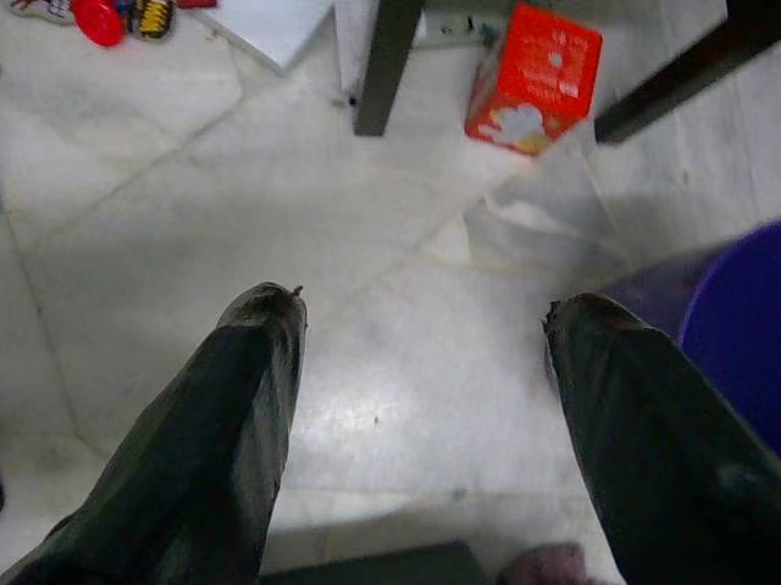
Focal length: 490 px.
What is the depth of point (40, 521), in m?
0.561
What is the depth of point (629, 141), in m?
0.710
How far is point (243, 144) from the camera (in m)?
0.615
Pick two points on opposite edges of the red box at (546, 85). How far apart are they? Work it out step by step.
Actual size ≈ 14.9 cm
Endpoints: (480, 64), (592, 101)
Size in pixels = sqrt((592 - 480)^2 + (101 - 64)^2) = 118 px
